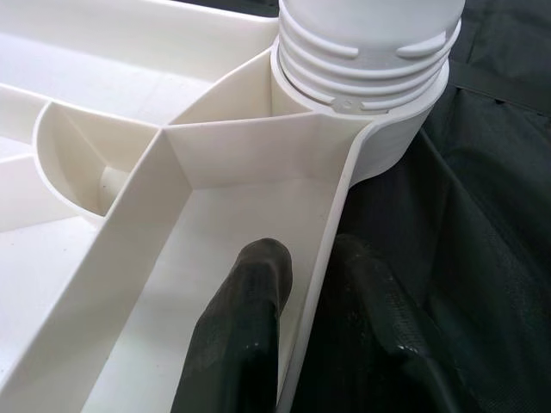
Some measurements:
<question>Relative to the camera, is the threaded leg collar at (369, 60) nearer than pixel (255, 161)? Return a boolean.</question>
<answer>true</answer>
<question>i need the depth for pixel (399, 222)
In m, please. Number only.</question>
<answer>0.151</answer>
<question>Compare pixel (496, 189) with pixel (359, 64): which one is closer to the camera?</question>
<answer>pixel (359, 64)</answer>
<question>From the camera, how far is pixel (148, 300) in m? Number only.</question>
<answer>0.126</answer>
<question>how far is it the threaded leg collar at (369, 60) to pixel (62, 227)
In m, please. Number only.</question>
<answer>0.133</answer>
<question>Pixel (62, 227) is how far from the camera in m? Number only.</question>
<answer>0.144</answer>
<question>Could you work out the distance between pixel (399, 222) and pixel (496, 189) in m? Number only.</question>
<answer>0.051</answer>
